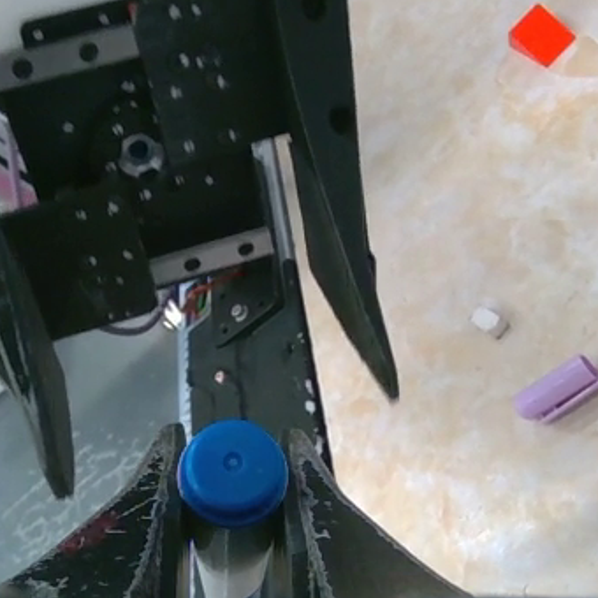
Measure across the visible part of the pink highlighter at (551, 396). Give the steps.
Physical span ≈ 4.0 cm
Opposite edges: (522, 416), (595, 367)
Span in pixels = √((595 − 522)² + (416 − 367)²) = 88 px
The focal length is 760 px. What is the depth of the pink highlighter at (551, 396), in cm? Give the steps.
Depth = focal length × physical span ÷ span in pixels = 760 × 4.0 ÷ 88 = 34.5 cm
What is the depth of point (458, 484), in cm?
39.6
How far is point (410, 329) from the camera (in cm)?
47.3
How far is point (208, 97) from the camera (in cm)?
23.1
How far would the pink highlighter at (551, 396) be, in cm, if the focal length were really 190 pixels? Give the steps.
Depth = focal length × physical span ÷ span in pixels = 190 × 4.0 ÷ 88 = 8.6 cm
